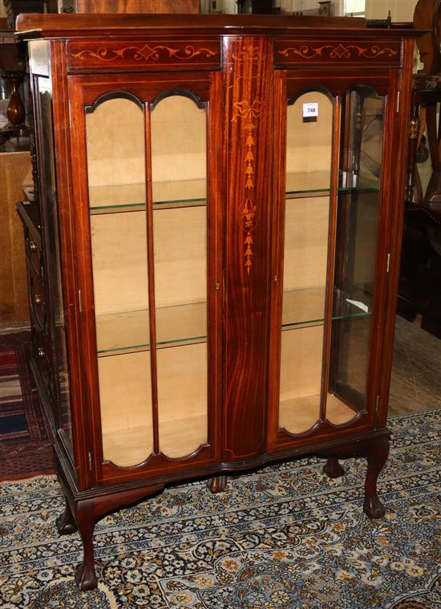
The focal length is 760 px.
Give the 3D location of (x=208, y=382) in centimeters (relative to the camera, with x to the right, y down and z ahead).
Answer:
(-4, 23, 222)

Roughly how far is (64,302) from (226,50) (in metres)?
0.76

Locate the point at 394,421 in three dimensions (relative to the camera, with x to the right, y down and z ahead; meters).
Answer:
(0.74, 0.50, 3.24)

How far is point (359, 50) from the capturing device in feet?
6.77

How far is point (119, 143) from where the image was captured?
194 centimetres

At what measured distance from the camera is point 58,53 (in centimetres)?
177

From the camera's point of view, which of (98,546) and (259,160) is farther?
(98,546)

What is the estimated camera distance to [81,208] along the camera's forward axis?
1.91m

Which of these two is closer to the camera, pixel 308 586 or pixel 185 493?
pixel 308 586

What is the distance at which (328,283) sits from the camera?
230 cm

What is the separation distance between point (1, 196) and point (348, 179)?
239 cm

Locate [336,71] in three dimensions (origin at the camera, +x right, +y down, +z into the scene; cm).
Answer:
(31, -63, 206)

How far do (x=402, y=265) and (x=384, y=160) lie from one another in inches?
99.0

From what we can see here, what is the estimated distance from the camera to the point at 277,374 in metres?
2.29

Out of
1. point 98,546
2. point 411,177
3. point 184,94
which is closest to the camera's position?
point 184,94

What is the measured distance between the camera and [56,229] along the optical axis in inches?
78.9

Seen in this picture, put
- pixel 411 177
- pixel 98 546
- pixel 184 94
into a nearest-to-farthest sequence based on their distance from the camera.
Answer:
pixel 184 94
pixel 98 546
pixel 411 177

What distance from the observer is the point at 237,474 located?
2.81m

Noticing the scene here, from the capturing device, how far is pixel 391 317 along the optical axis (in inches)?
93.4

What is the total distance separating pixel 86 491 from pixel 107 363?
0.37m

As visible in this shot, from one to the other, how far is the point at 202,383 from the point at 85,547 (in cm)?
58

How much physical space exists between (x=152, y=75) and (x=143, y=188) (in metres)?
0.29

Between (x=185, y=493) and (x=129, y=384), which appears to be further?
(x=185, y=493)
